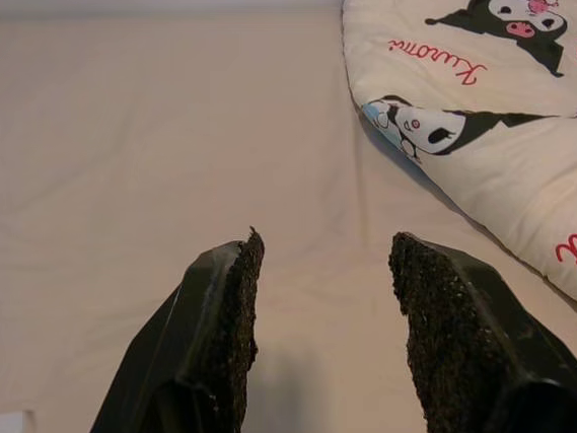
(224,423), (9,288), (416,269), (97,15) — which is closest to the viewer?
(224,423)

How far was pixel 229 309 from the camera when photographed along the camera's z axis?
0.073 meters

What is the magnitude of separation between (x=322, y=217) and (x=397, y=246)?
1.270ft

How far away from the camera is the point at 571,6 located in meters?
0.687

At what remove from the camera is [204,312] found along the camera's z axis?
6.8 cm

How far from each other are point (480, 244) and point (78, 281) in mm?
450

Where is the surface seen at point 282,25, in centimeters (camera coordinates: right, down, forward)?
(-1.2, -36.2, 77.8)

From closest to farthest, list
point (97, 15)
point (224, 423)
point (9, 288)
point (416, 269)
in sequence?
point (224, 423), point (416, 269), point (9, 288), point (97, 15)

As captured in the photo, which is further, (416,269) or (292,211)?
(292,211)

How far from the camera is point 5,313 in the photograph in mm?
425

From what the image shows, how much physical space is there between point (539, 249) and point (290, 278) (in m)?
0.258

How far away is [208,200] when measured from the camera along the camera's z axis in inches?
20.44

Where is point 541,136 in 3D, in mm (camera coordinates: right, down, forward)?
(262, -83, 430)

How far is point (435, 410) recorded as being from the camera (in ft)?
0.262

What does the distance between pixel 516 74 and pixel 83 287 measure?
638 millimetres

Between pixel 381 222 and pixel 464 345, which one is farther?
pixel 381 222

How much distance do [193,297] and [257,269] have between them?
0.124ft

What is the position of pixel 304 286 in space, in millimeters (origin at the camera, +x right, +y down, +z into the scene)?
(17, 76, 447)

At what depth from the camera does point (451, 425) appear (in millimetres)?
73

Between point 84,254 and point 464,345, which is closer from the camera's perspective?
point 464,345

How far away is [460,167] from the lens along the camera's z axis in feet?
1.500

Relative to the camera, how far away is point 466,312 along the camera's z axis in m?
0.070

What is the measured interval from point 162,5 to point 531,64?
682 mm
